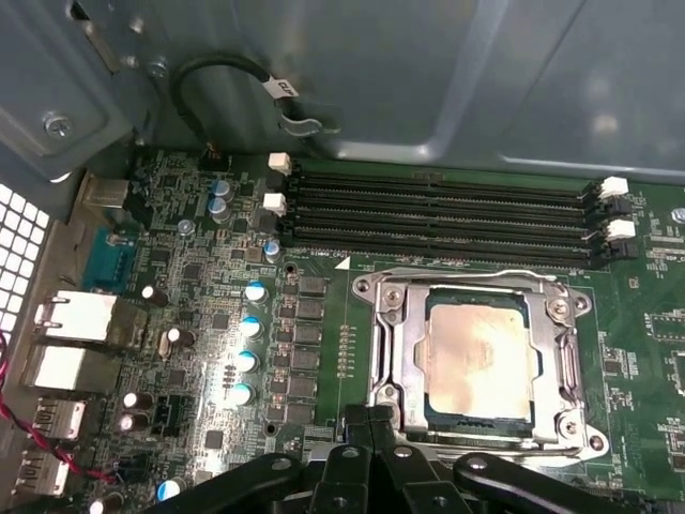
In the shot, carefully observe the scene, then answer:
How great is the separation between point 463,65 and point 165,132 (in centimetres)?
13.1

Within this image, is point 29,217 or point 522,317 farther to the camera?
point 522,317

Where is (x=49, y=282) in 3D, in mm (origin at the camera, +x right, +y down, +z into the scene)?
(-106, 7, 153)

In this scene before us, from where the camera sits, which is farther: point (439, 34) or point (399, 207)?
point (399, 207)

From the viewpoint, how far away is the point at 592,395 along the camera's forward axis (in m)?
0.170

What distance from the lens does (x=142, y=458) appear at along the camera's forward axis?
160 mm

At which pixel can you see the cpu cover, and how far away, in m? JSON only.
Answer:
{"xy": [566, 359], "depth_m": 0.169}

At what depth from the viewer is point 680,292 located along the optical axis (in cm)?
18.4

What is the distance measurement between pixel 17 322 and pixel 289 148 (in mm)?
128

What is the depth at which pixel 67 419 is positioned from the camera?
0.495 feet

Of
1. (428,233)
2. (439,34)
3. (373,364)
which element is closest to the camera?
(439,34)

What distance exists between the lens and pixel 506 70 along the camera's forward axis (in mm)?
148

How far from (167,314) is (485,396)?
0.133m

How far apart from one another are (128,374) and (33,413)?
3.3cm

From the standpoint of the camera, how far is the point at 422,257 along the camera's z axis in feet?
0.616

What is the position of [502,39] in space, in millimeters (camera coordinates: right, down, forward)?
(53, -72, 137)

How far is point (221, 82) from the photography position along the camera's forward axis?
0.164 m

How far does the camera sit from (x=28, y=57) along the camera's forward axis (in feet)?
0.372
